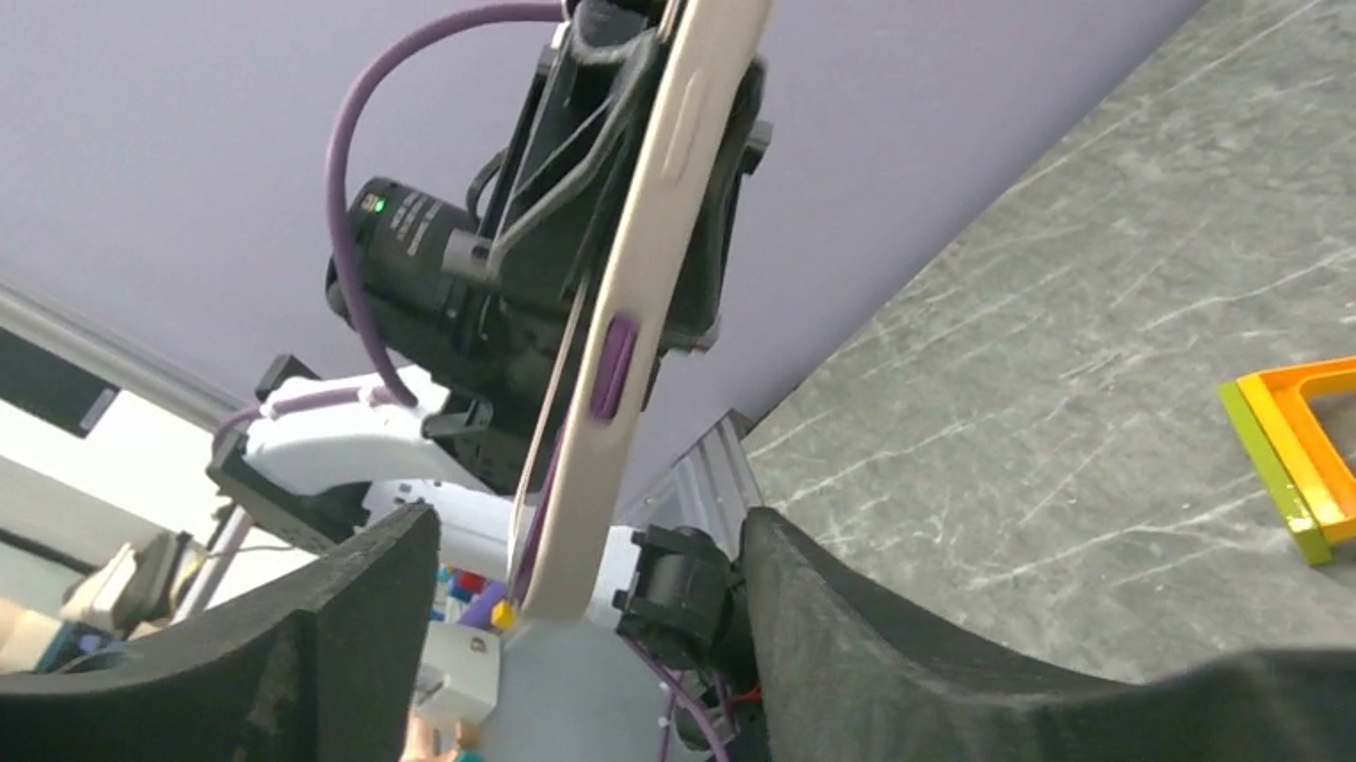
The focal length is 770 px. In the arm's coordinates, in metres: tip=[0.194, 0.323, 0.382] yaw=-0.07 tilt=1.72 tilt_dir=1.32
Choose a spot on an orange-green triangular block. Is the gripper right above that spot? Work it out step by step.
Orange-green triangular block: at (1292, 507)
Where the gripper would land: below the image
Offset right in the image: about 0.107 m
Offset up in the image: about 0.158 m
Image right, in the arm's axes = (cos(yaw), sin(yaw)) = (cos(-0.07), sin(-0.07)) = (0.998, -0.070)
Image up, in the arm's axes = (-sin(yaw), cos(yaw)) = (0.070, 0.998)
Move = offset right * image right + offset up * image up = 0.107 * (0.998, -0.070) + 0.158 * (0.070, 0.998) = (0.118, 0.150) m
Target = tip + move = (0.194, 0.323) + (0.118, 0.150) = (0.312, 0.473) m
Distance to move = sqrt(0.118^2 + 0.150^2) = 0.191 m
Lined up (within 0.02 m)? 0.191 >= 0.02, so no
